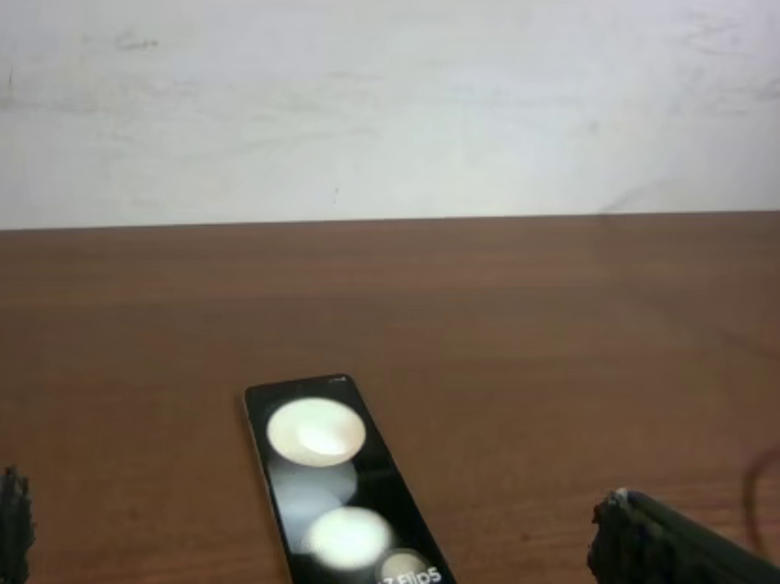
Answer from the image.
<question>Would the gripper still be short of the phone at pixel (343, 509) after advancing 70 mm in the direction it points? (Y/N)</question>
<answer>Y</answer>
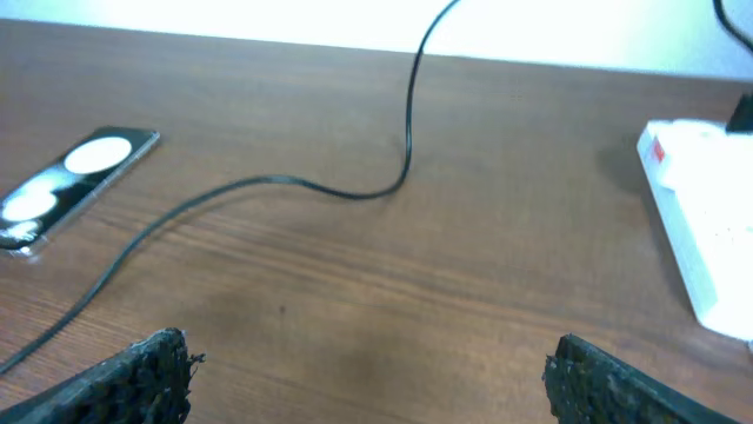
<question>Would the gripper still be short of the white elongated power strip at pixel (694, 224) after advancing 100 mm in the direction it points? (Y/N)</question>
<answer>Y</answer>
